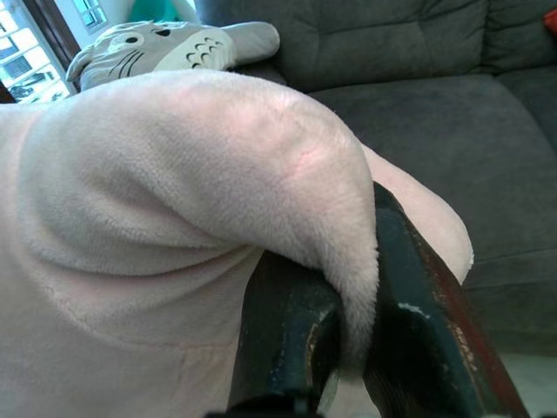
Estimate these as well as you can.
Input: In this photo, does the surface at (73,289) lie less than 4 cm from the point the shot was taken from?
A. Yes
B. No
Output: B. No
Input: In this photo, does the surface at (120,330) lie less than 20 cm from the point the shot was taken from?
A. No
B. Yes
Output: B. Yes
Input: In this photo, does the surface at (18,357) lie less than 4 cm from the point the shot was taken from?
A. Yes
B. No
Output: B. No
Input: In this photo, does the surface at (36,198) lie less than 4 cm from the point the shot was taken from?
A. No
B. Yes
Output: A. No
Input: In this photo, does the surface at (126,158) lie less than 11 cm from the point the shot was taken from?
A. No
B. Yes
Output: B. Yes
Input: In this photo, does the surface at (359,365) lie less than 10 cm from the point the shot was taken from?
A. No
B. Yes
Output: B. Yes
